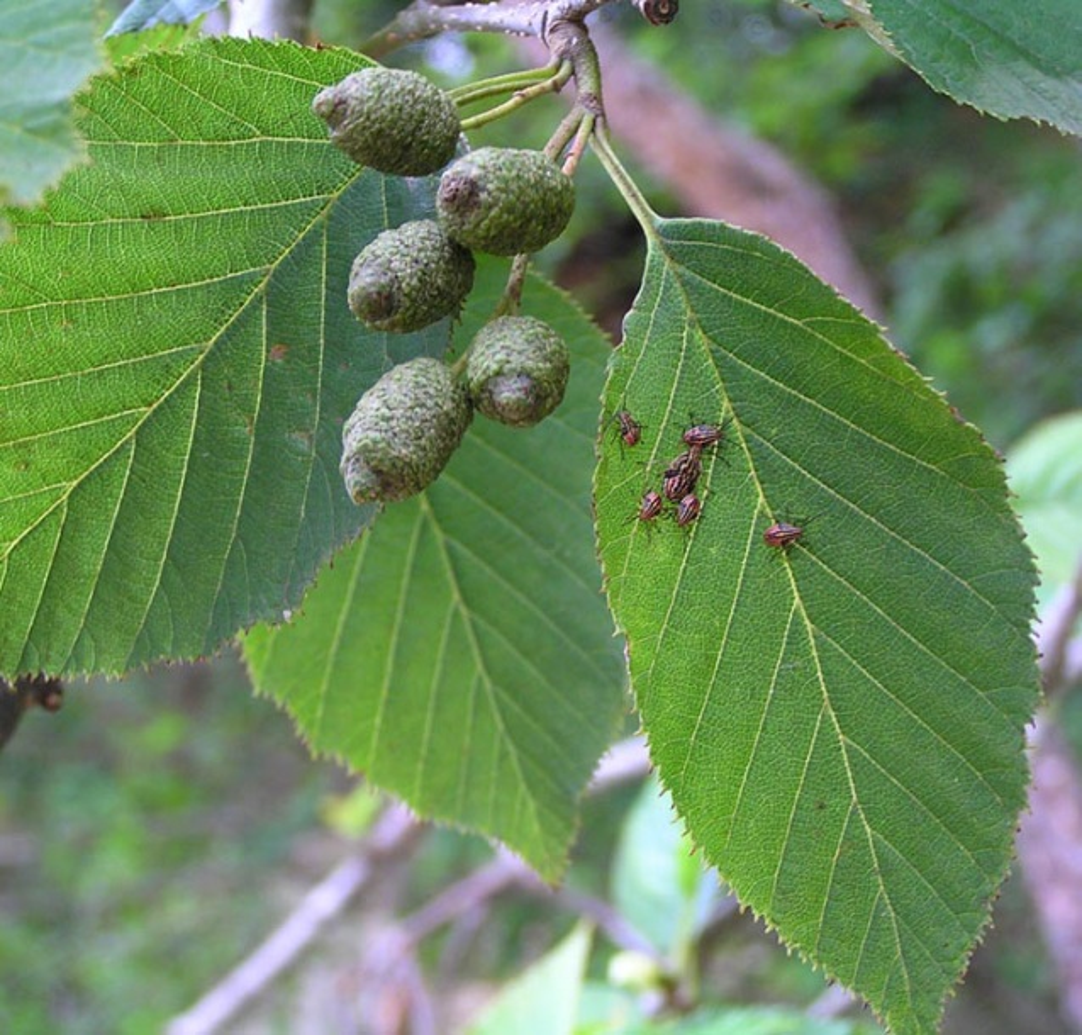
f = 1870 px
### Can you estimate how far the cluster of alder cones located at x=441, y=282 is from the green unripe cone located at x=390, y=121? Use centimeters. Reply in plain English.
In the real scene, the green unripe cone located at x=390, y=121 and the cluster of alder cones located at x=441, y=282 are separated by 2 cm, point to point.

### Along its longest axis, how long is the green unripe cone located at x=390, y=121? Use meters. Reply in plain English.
A ruler laid along the green unripe cone located at x=390, y=121 would read about 0.02 m.

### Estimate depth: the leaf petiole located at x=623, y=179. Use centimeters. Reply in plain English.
Measured from the camera, the leaf petiole located at x=623, y=179 is 24 cm away.

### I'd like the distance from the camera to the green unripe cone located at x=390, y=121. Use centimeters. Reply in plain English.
The camera sees the green unripe cone located at x=390, y=121 at a depth of 24 cm.

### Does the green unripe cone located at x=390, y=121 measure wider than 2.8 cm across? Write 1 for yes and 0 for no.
0

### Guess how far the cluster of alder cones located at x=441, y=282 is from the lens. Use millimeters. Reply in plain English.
The z-distance from the camera to the cluster of alder cones located at x=441, y=282 is 238 mm.

